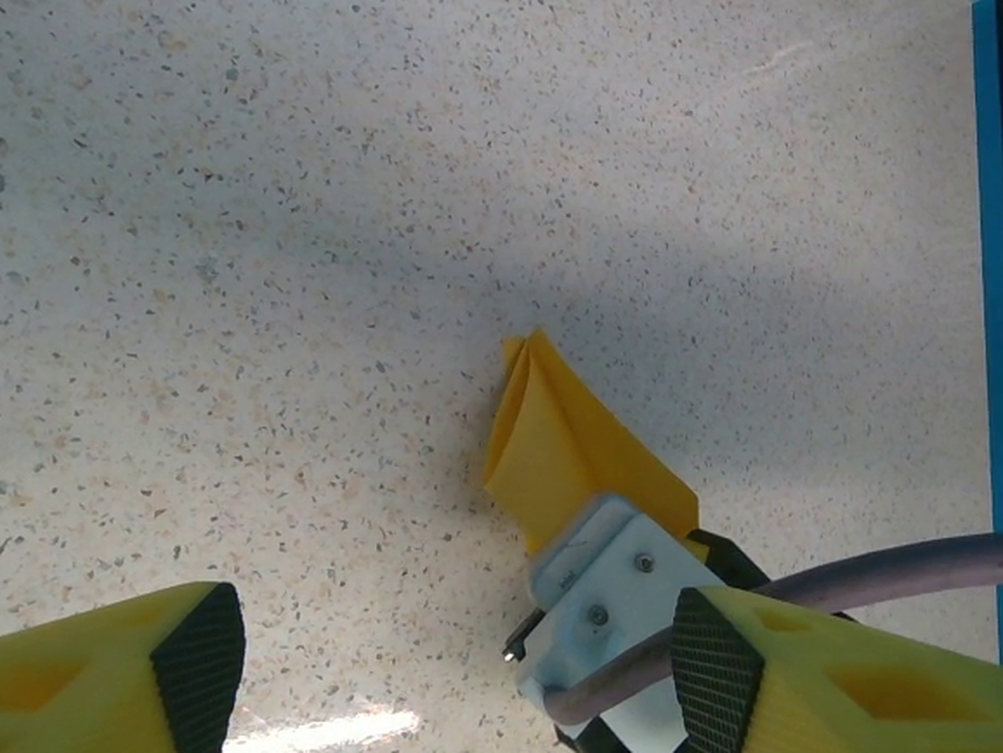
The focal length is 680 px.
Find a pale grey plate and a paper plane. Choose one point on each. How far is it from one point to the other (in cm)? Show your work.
Pale grey plate: at (608, 583), depth ~ 19.3 cm
Paper plane: at (561, 441), depth ~ 27.9 cm
Gap in the image plane ~ 3.2 cm
Depth gap = 27.9 - 19.3 = 8.6 cm
Straight-line distance = sqrt(gap in the image plane**2 + depth gap**2) = sqrt(3.2**2 + 8.6**2) = 9.2 cm
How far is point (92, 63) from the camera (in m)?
0.215
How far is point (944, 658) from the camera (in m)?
0.068
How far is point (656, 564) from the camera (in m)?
0.193
